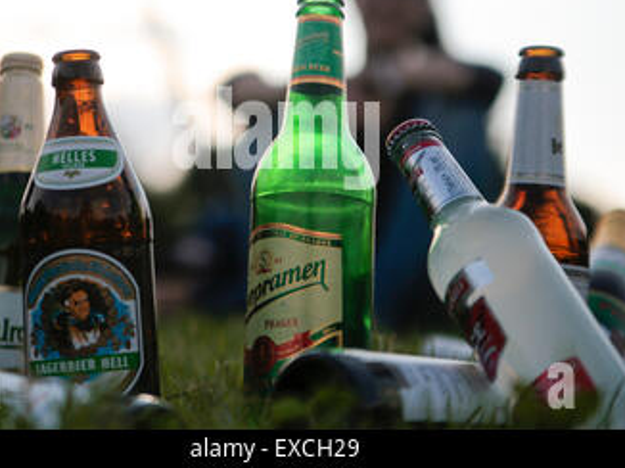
<question>The empty bottle lying on grass located at (512, 292) width in mm? A rough figure will do. Don't use digits.</question>
<answer>fifty-five millimetres</answer>
<question>What's your best estimate of how long the bottle label located at (290, 296) is in mm? A rough figure will do. Don't use digits.</question>
<answer>eighty-five millimetres</answer>
<question>Before I do anything, I need to know how wide the brown glass bottle located at (89, 246) is. (Unit: mm) A rough figure will do. Don't use digits.</question>
<answer>sixty-nine millimetres</answer>
<question>In three-dimensional space, how far apart are the brown glass bottle located at (89, 246) and the empty bottle lying on grass located at (512, 292) in mm? A rough figure will do. Don't use digits.</question>
<answer>two hundred twenty-eight millimetres</answer>
